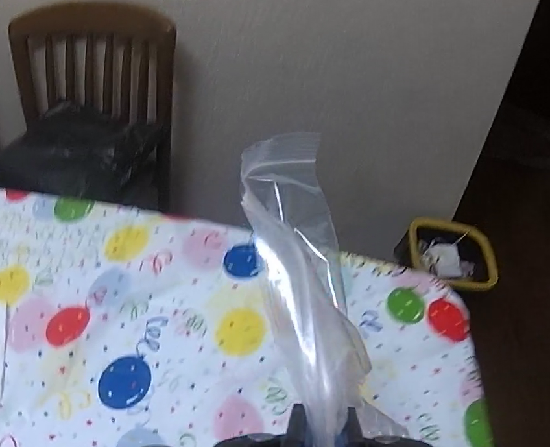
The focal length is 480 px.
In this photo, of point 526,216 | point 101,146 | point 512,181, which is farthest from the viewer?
point 512,181

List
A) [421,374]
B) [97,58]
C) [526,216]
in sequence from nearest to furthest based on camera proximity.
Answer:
[421,374] → [97,58] → [526,216]

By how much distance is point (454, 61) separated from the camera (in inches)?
38.22

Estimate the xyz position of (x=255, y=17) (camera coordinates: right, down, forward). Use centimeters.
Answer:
(-4.8, -43.8, 96.1)

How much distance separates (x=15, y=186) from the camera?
878 mm

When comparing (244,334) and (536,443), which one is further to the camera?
(536,443)

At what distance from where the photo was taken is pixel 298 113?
3.604 feet

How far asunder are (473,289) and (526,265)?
2.139 feet

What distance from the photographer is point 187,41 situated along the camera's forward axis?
1003 mm

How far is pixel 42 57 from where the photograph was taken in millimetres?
1019

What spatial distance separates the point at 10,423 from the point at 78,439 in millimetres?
55

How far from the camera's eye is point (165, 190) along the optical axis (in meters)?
1.11

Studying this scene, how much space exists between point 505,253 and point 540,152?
0.97 meters

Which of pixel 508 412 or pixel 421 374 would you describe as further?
pixel 508 412

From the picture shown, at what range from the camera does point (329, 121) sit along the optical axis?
43.52 inches

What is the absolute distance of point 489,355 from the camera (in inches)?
49.18

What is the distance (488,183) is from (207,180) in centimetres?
128.3

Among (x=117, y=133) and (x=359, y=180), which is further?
(x=359, y=180)

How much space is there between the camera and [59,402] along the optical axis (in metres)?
0.30

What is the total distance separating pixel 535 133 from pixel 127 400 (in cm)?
265.4

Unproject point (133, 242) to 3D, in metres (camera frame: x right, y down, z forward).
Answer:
(-0.128, 0.014, 0.425)

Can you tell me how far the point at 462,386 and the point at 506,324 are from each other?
1.17 metres

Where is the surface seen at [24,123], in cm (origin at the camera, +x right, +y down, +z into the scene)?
(-67.2, -29.0, 115.9)
